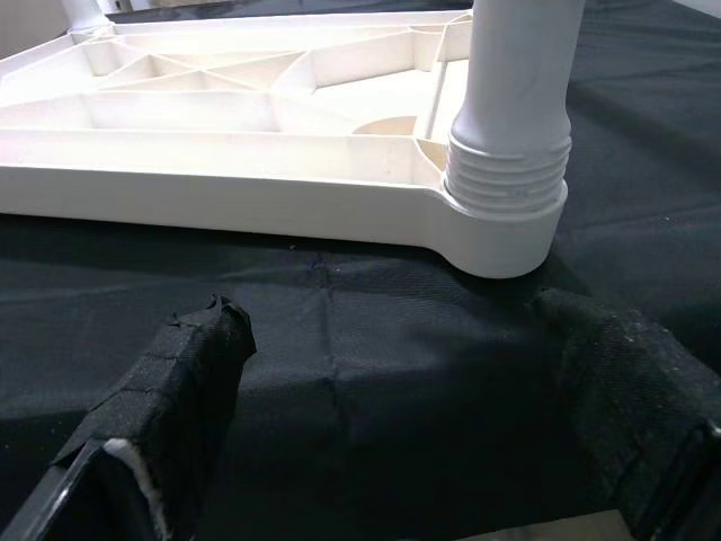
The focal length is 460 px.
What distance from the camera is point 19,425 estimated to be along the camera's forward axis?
15.0cm

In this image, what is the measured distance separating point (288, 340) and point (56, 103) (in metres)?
0.272

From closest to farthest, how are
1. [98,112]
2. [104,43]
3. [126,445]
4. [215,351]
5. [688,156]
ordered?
1. [126,445]
2. [215,351]
3. [688,156]
4. [98,112]
5. [104,43]

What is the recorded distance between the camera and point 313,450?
150 mm

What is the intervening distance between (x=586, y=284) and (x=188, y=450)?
0.502 feet

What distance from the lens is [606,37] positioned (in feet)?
1.412

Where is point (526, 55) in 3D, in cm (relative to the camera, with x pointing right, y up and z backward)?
(4.9, 6.6, -13.7)

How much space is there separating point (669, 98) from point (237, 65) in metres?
0.312

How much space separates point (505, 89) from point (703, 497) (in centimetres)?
12.3

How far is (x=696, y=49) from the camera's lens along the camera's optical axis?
387 millimetres

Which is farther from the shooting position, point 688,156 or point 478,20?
point 688,156

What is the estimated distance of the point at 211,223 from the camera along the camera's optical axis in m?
0.212

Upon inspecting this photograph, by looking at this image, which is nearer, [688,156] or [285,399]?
[285,399]

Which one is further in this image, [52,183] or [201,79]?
[201,79]

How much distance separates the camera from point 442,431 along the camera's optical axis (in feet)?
0.496

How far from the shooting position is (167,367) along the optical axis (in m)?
0.069

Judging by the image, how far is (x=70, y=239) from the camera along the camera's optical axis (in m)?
0.225

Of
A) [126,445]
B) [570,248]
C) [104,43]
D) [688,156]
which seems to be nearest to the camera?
[126,445]

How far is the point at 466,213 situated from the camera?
6.60 inches

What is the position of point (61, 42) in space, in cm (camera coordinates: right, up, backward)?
(-30.8, 23.2, -45.6)

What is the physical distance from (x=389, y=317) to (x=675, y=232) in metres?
0.130

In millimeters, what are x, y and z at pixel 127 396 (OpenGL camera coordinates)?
(-34, -18, -64)

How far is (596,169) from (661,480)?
0.678 ft
